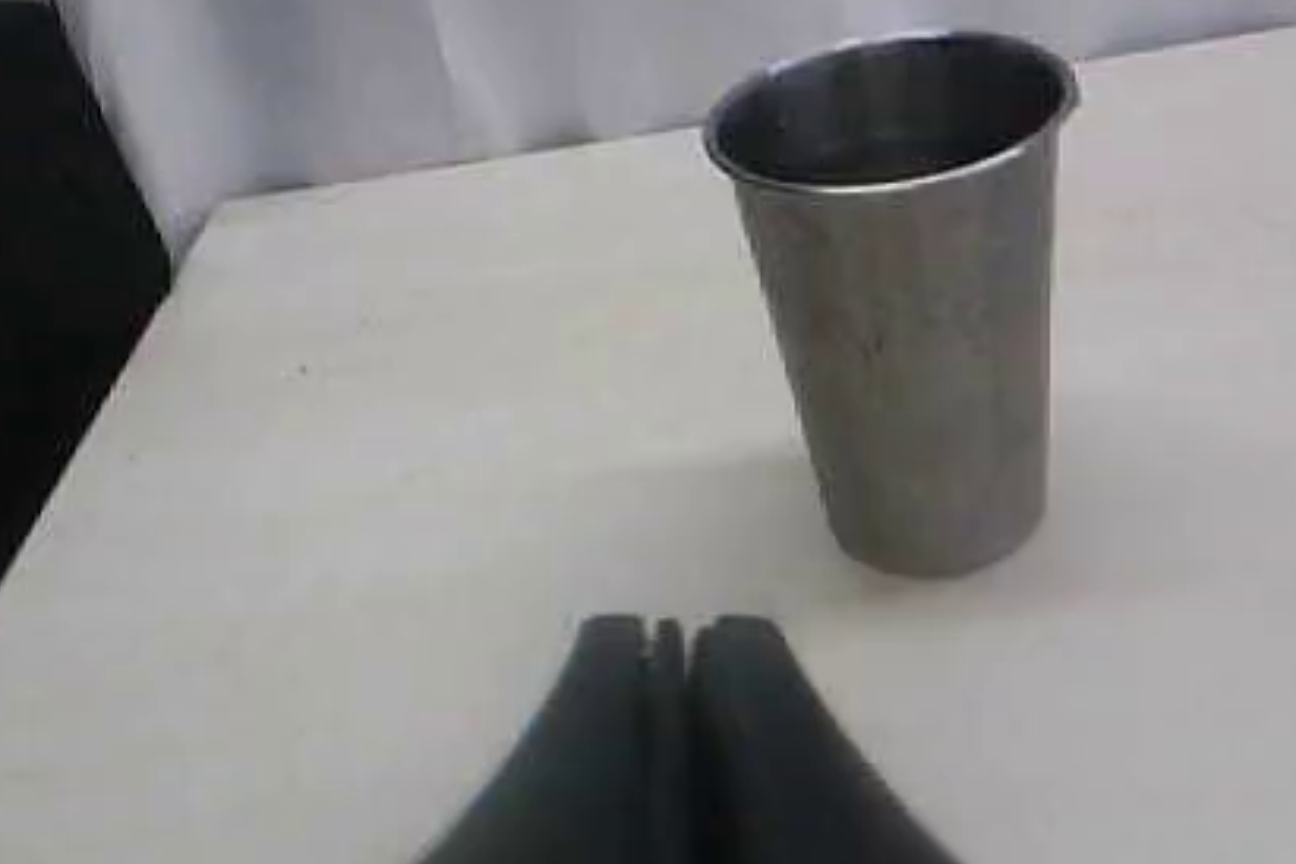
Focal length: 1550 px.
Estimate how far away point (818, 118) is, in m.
0.410
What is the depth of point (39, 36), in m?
0.605
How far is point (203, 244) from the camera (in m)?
0.680
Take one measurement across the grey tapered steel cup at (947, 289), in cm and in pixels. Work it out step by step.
Physical size ≈ 13.6 cm
Opposite edges: (867, 42), (1027, 534)
Apparent size = √((1027 - 867)² + (534 - 42)²) = 517 px
